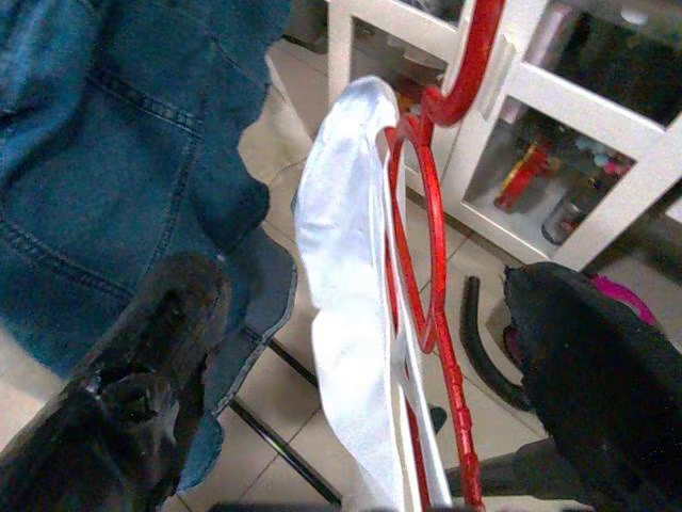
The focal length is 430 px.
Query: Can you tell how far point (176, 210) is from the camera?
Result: 29.9 centimetres
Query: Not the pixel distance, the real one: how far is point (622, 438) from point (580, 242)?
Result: 93.9 centimetres
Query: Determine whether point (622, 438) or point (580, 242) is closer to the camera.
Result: Point (622, 438)
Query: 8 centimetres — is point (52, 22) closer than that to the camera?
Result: Nope
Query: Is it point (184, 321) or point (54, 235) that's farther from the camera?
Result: Point (54, 235)
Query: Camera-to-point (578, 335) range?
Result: 7.5 centimetres
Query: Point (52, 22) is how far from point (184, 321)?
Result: 17.0 centimetres
